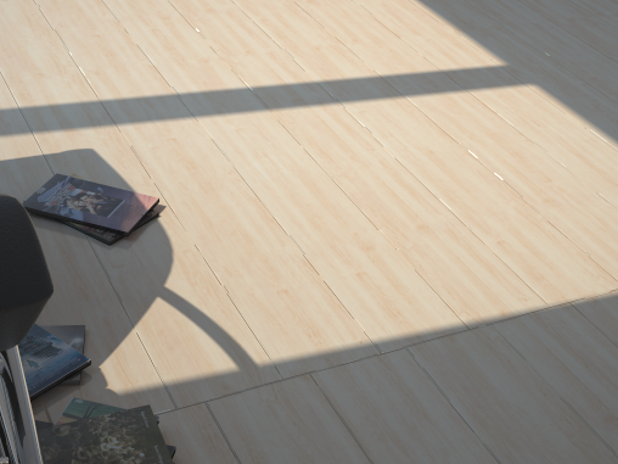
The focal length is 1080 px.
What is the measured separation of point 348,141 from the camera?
11.3 ft

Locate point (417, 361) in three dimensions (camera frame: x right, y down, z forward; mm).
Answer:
(256, 300, 2548)

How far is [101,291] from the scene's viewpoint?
2684mm

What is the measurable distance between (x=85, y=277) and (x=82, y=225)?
0.21 meters

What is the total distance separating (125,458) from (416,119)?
181cm

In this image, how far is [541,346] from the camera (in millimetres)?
2624

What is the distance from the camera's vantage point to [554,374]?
2.54 meters

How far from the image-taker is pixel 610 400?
248 centimetres

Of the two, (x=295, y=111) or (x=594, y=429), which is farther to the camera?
(x=295, y=111)

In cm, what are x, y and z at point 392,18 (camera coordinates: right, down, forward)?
(34, -87, 436)

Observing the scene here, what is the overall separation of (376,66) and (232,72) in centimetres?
54

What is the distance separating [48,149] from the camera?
3.25 metres

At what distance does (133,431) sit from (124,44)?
2043 millimetres

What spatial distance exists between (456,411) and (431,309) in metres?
0.36

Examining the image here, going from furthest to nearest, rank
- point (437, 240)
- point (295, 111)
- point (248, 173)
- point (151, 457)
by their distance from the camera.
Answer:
point (295, 111) > point (248, 173) > point (437, 240) > point (151, 457)

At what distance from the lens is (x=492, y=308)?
2.74 meters

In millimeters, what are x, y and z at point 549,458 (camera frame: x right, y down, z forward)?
(511, 479, 2308)

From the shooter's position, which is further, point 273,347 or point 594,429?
point 273,347

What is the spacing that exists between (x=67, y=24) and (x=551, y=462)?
2560mm

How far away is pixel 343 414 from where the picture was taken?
2381 mm

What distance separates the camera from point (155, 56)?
3856 millimetres

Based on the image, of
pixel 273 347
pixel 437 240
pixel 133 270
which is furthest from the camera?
pixel 437 240

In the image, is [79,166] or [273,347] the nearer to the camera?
[273,347]
